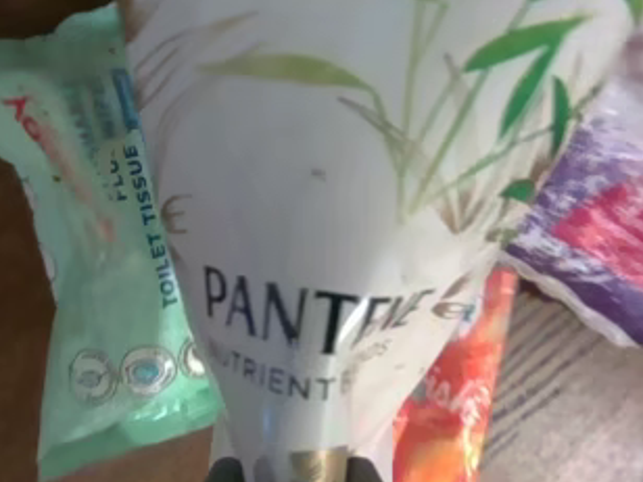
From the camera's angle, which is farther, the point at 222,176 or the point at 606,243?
the point at 606,243

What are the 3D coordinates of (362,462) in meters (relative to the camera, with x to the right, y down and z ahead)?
(0.005, 0.029, 0.088)

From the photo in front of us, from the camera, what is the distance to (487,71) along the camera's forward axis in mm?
67

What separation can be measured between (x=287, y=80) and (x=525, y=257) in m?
0.143

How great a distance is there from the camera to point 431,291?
0.070 meters

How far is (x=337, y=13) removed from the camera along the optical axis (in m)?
0.064

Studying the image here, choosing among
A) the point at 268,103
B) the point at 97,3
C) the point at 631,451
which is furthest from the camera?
the point at 631,451

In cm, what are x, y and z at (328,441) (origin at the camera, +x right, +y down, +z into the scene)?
(0.1, 2.1, 7.0)

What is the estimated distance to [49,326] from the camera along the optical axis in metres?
0.207

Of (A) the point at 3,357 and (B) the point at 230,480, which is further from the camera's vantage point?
(A) the point at 3,357

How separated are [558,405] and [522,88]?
8.32 inches

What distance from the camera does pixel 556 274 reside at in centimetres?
19.3

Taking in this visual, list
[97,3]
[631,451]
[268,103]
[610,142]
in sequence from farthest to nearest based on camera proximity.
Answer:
[631,451] → [97,3] → [610,142] → [268,103]

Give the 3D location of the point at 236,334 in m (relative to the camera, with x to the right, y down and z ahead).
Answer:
(-0.009, 0.010, 0.069)

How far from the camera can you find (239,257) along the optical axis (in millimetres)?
68

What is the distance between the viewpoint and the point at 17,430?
0.682 ft

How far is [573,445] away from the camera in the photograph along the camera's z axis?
0.257 metres

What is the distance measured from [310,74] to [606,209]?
0.141 metres

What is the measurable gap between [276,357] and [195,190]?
0.019 metres

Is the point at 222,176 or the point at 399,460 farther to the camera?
the point at 399,460

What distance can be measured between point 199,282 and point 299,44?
0.026 metres

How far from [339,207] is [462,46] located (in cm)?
1.9

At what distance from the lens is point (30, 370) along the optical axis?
0.680ft
